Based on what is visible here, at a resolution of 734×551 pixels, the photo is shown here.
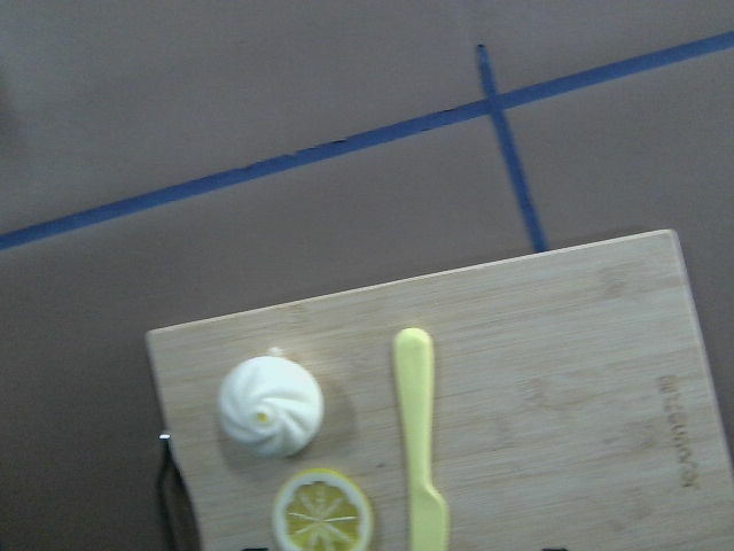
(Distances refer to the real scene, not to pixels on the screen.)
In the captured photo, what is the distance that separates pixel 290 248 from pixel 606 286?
0.648 feet

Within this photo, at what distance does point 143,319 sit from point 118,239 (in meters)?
0.056

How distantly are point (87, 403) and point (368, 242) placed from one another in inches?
8.41

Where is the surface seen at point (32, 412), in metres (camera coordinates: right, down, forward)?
(-0.223, 0.089, 0.354)

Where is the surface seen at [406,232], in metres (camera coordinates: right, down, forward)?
(0.026, -0.030, 0.349)

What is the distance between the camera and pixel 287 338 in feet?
1.073

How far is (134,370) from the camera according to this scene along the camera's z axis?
350 millimetres

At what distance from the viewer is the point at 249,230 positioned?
34.8cm

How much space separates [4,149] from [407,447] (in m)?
0.332

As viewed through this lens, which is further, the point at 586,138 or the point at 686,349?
the point at 586,138

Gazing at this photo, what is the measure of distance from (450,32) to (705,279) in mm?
224

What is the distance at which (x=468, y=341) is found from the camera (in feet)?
1.074

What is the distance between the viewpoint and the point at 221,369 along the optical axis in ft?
1.083

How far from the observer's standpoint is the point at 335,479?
317 mm

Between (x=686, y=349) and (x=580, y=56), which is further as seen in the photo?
(x=580, y=56)

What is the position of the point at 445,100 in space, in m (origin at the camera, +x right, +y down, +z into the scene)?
(0.051, -0.116, 0.347)

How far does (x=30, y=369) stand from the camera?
35.5 cm

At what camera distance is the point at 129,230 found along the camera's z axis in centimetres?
35.3

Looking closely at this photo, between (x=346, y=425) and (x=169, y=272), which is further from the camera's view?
(x=169, y=272)

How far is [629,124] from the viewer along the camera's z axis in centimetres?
34.0

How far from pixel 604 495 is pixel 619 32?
0.288m
